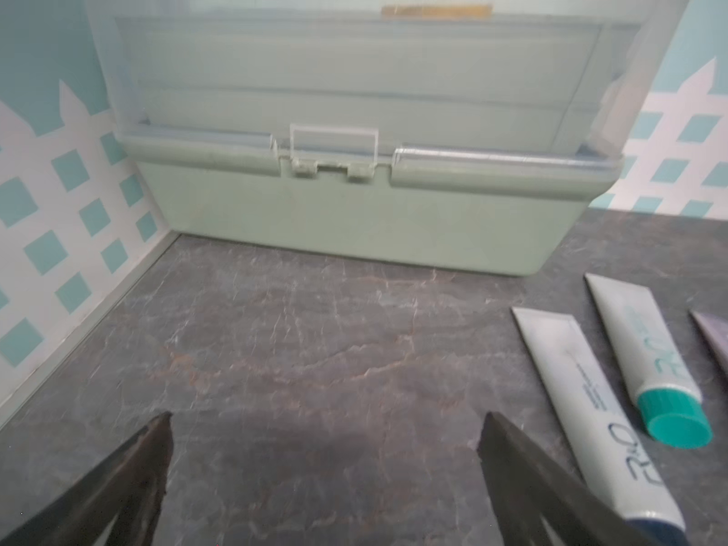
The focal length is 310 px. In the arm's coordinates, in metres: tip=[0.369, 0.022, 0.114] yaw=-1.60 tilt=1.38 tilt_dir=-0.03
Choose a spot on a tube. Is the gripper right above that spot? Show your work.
Tube: pixel (661, 385)
Where the gripper would land: (325, 536)
Offset right in the image ~ 0.212 m
Offset up in the image ~ 0.062 m
Image right, in the arm's axes = (cos(yaw), sin(yaw)) = (cos(-1.60), sin(-1.60)) = (-0.029, -1.000)
Image up, in the arm's axes = (-sin(yaw), cos(yaw)) = (1.000, -0.029)
Move = offset right * image right + offset up * image up = 0.212 * (-0.029, -1.000) + 0.062 * (1.000, -0.029) = (0.056, -0.214) m
Goal = tip + move = (0.369, 0.022) + (0.056, -0.214) = (0.425, -0.192) m
Length of the move = sqrt(0.056**2 + (-0.214)**2) = 0.221 m
Lined up (within 0.02 m)? 0.221 >= 0.02, so no
